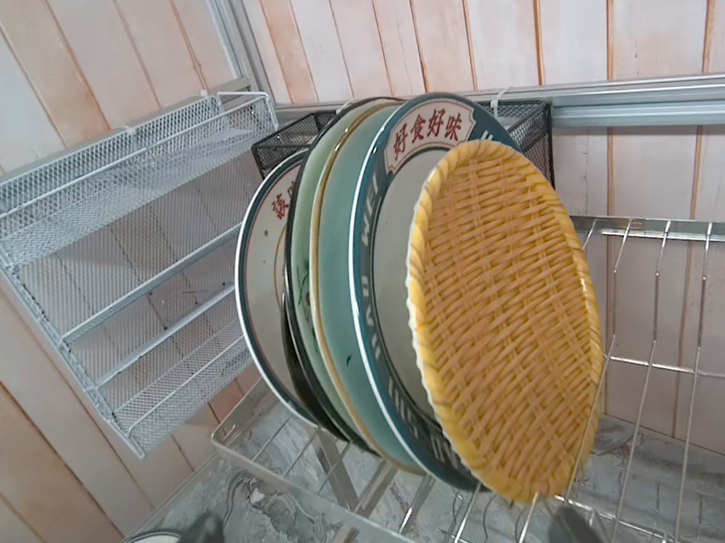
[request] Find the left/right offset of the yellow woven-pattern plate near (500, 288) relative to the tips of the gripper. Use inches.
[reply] 2.7 in right
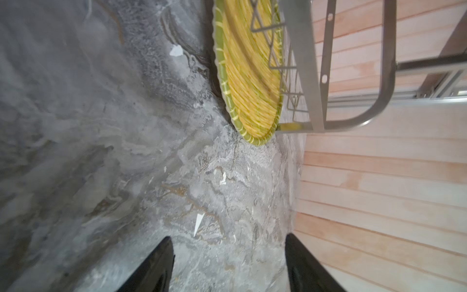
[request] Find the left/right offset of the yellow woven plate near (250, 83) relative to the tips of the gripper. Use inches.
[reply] 1.1 in right
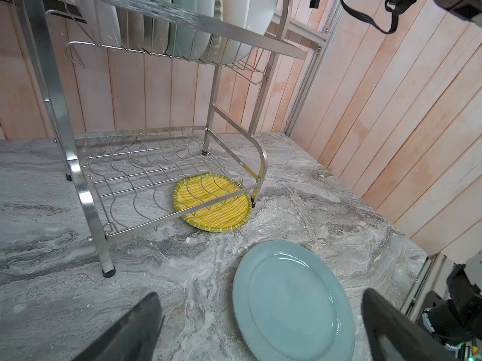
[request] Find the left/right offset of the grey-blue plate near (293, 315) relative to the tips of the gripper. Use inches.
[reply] 2.4 in right
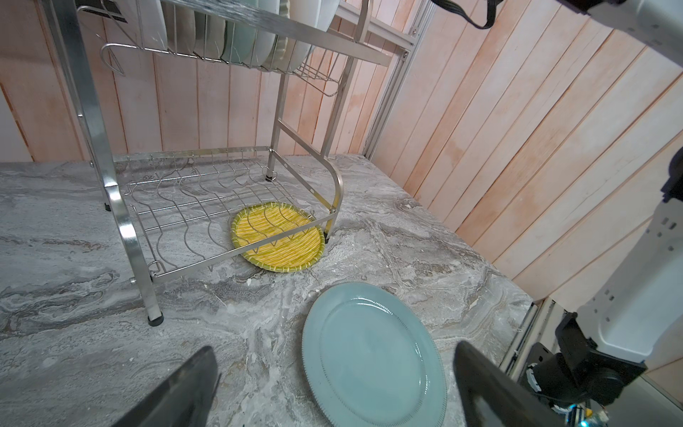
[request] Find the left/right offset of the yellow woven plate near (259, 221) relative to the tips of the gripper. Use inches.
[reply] 5.6 in left
